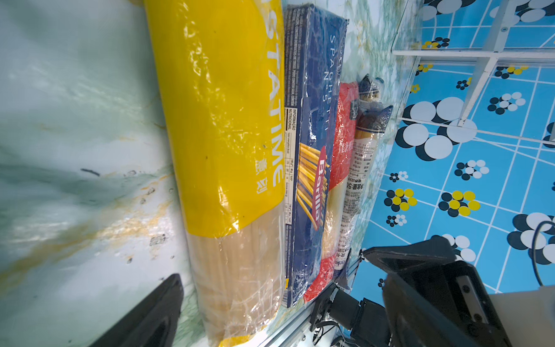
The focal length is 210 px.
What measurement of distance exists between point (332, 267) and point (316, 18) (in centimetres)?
29.3

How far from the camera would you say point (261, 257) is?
15.8cm

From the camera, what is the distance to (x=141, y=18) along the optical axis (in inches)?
3.57

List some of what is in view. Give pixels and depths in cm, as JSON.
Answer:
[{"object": "yellow pack", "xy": [228, 135], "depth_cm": 10.8}]

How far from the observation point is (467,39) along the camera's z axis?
62.7 centimetres

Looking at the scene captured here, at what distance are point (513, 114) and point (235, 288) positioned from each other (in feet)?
2.983

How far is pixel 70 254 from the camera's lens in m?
0.097

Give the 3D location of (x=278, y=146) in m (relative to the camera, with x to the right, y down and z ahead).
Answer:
(0.001, -0.017, 0.141)

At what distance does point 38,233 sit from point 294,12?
0.164m

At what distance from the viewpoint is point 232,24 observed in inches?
3.65

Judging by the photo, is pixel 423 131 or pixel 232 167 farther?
pixel 423 131

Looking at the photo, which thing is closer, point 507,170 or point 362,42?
point 362,42

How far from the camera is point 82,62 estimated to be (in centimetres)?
8.1

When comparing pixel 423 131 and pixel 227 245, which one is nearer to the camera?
pixel 227 245

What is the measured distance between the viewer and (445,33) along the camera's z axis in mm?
635

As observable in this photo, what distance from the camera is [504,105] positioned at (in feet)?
2.059

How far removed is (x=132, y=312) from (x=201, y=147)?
6.4 cm

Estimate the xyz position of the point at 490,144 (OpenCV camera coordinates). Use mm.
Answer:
(661, -83, 638)
